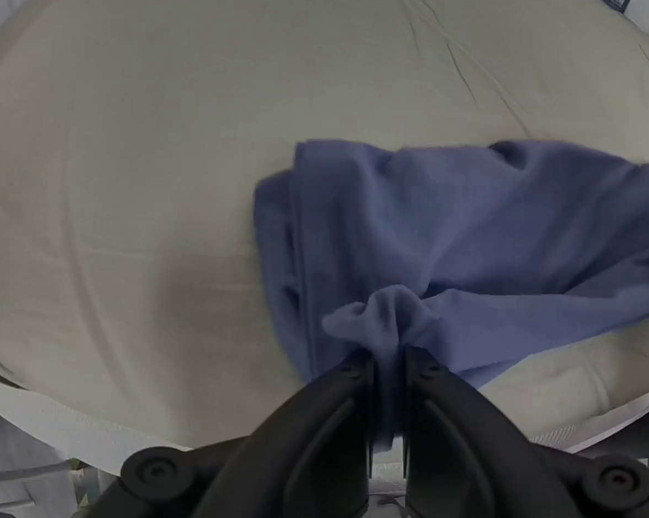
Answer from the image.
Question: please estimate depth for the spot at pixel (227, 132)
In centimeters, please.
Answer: Around 19.2 centimeters.

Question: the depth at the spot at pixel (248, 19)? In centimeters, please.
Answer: Around 23.8 centimeters.

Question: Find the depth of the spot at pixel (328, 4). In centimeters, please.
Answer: Around 25.3 centimeters.

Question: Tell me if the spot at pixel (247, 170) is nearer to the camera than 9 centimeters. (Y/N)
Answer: N.

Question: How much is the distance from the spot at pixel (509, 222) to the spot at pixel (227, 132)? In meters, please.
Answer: Around 0.193 meters.

